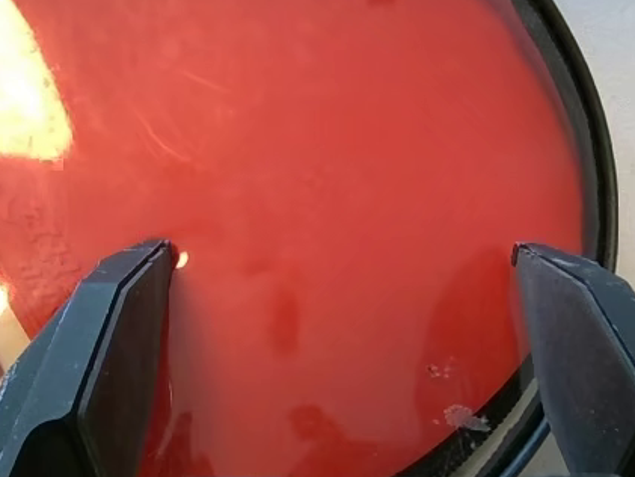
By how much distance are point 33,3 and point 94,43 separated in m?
0.017

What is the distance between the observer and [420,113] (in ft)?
0.464

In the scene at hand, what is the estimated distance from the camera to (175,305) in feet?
0.401

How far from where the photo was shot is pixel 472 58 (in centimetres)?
14.8

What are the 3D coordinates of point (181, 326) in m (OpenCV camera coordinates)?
(-0.028, 0.018, 0.122)

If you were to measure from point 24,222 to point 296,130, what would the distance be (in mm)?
61

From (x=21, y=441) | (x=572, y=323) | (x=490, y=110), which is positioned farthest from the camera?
(x=490, y=110)

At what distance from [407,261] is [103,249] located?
2.57 inches

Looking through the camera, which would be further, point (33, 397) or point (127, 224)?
point (127, 224)

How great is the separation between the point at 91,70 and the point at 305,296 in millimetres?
69

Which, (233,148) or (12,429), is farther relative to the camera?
(233,148)

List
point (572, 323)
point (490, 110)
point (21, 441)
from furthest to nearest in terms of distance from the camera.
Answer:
point (490, 110) > point (572, 323) > point (21, 441)

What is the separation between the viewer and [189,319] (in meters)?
0.122

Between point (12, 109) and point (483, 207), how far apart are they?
0.107 meters

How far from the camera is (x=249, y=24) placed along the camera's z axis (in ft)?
0.453

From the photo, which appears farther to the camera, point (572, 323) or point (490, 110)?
point (490, 110)

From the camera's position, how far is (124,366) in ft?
0.301

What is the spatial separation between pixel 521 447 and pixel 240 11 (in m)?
0.115

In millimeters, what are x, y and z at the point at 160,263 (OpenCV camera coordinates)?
(-30, 5, 113)

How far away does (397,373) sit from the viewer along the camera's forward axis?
0.127 metres

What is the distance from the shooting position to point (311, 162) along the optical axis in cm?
13.3

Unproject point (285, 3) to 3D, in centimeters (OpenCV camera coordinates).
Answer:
(-0.8, -5.6, 14.1)

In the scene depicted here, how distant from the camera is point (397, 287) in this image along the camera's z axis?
131 mm
